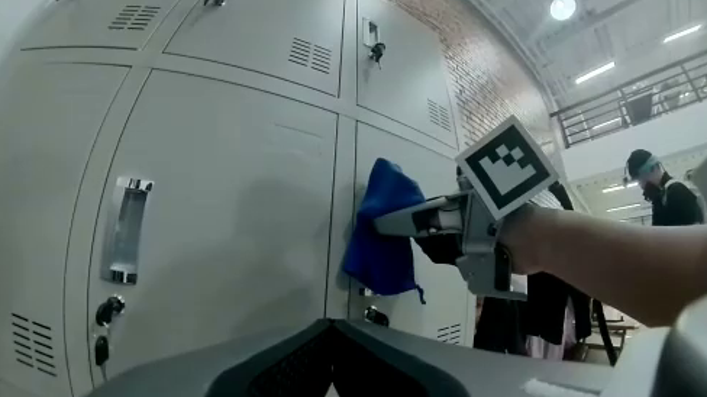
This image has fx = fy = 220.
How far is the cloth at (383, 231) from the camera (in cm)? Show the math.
Actual size ≈ 16.3 cm
Opposite edges: (383, 294), (385, 159)
Size in the image = √((385 − 383)² + (294 − 159)²) = 135 px
Distance = focal length × actual size ÷ size in the image = 220 × 16.3 ÷ 135 = 26.6 cm
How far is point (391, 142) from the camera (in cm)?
34.0
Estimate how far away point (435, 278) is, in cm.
33.1
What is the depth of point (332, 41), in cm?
33.4
